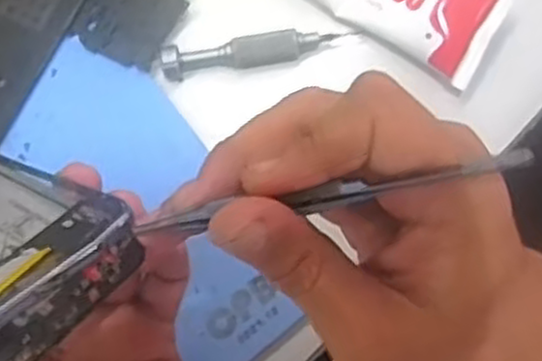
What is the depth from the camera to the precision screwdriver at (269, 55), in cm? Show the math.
Edges: (158, 63), (357, 34)
Physical span across the line of sight ≈ 10.8 cm
Span in pixels = √((357 - 158)² + (63 - 34)²) = 201 px
Focal length ≈ 760 px
Depth = focal length · physical span / span in pixels = 760 · 10.8 / 201 = 40.8 cm
